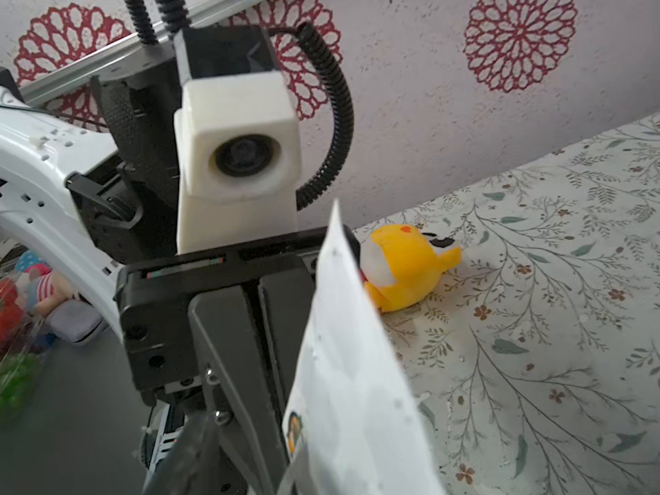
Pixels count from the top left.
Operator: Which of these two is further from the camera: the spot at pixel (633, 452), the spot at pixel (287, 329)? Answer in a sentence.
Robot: Of the two, the spot at pixel (633, 452) and the spot at pixel (287, 329), the farther is the spot at pixel (633, 452).
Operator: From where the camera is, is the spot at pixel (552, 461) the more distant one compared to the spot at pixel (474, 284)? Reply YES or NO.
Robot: NO
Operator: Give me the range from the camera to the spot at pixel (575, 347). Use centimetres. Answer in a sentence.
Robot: The distance from the camera to the spot at pixel (575, 347) is 44.1 centimeters.
